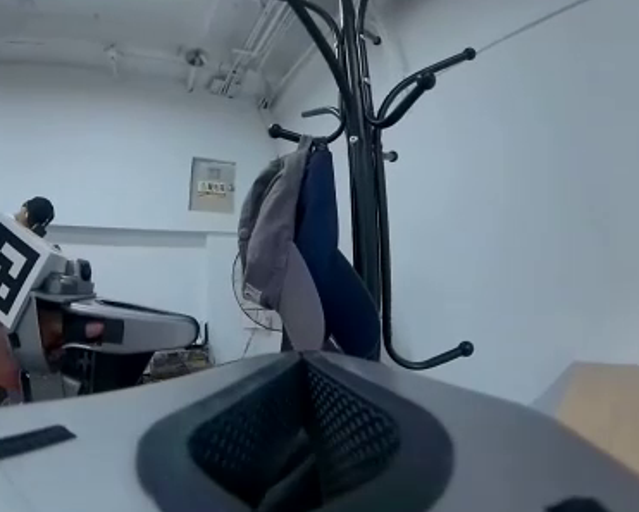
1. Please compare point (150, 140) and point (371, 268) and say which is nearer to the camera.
point (371, 268)
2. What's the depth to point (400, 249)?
about 147 cm
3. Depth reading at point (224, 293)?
about 260 cm
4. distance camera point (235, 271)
about 202 cm
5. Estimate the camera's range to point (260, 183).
about 37 cm
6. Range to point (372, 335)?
about 30 cm
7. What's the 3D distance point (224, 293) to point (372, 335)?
about 255 cm
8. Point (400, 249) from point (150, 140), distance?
about 245 cm
